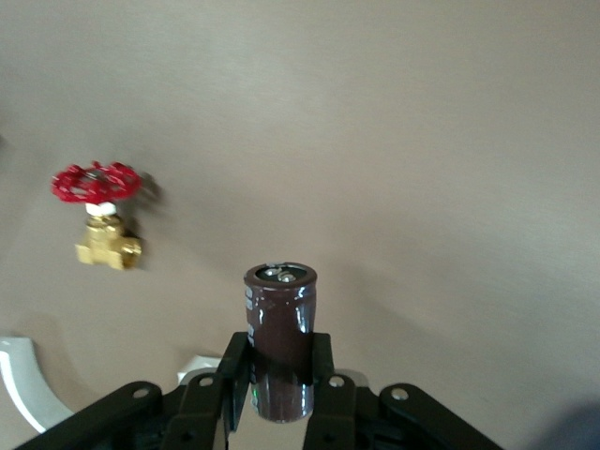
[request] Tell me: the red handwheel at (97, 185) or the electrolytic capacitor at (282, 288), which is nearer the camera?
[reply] The electrolytic capacitor.
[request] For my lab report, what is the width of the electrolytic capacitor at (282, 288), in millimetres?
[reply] 25mm.
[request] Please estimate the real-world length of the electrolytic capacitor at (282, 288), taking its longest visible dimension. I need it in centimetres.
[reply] 6.6cm.
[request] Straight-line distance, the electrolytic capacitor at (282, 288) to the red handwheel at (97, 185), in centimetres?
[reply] 15.7cm.
